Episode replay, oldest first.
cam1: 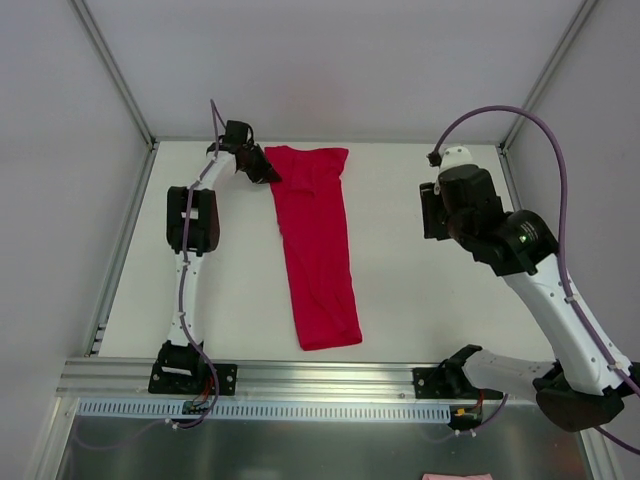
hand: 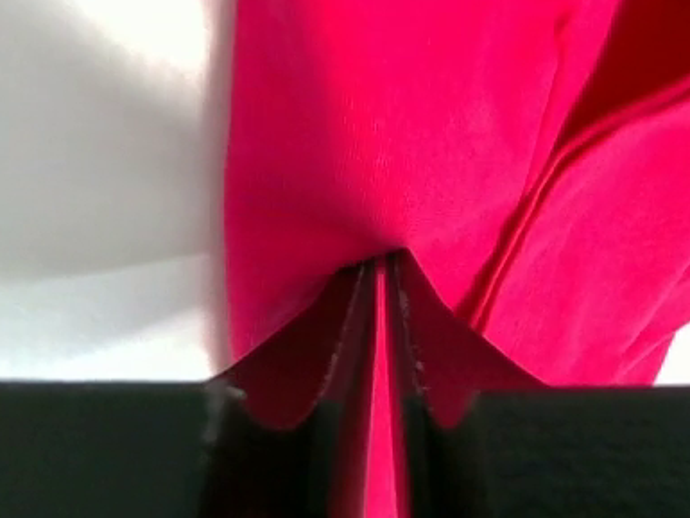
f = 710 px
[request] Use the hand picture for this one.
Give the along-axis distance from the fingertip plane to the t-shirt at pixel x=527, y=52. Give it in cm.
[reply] 4.4 centimetres
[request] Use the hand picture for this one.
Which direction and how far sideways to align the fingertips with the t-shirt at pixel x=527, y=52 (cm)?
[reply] 3.8 centimetres right
